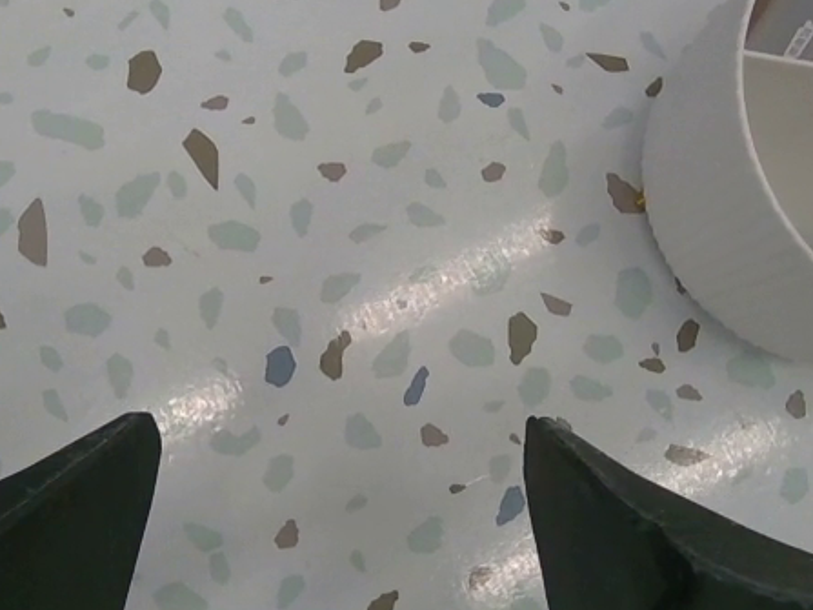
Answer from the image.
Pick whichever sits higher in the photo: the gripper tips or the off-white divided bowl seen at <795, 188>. The off-white divided bowl seen at <795, 188>.
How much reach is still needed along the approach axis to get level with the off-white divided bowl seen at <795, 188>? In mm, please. 113 millimeters.
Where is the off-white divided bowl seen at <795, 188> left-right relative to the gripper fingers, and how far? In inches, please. 6.1 inches to the right.
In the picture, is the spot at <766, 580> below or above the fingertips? Below.
